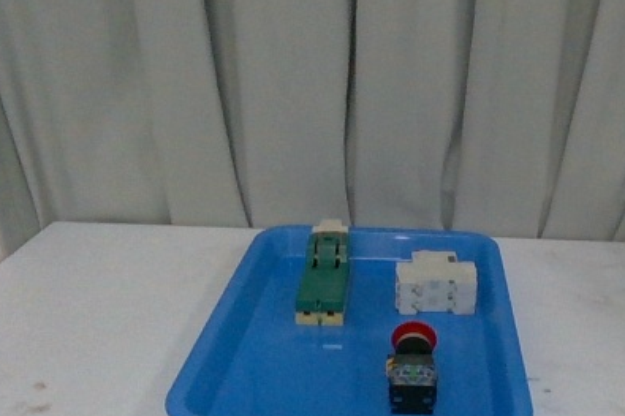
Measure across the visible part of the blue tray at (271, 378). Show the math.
Actual size ≈ 26.3 cm
Opposite edges: (203, 329), (517, 344)
Apparent size = sqrt((517 - 203)^2 + (344 - 329)^2) = 314 px
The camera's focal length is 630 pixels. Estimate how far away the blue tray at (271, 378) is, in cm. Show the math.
Distance from the camera = focal length * actual size / apparent size = 630 * 26.3 / 314 = 52.8 cm
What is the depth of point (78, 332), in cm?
57.7
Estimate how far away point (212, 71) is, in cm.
65.4
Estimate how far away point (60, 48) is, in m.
0.642
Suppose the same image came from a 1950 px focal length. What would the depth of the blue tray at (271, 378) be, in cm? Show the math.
Distance from the camera = focal length * actual size / apparent size = 1950 * 26.3 / 314 = 163.3 cm
